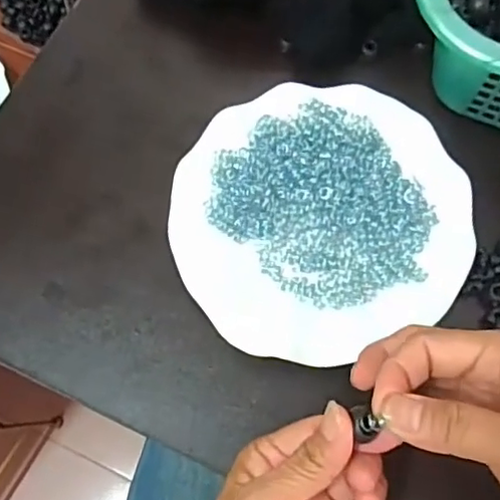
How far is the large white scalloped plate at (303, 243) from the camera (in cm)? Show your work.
Opposite edges: (166, 225), (474, 225)
True size ≈ 19.8 cm
Apparent size = 474 − 166 = 308 px
Focal length ≈ 600 px
Depth = focal length × true size ÷ apparent size = 600 × 19.8 ÷ 308 = 38.6 cm
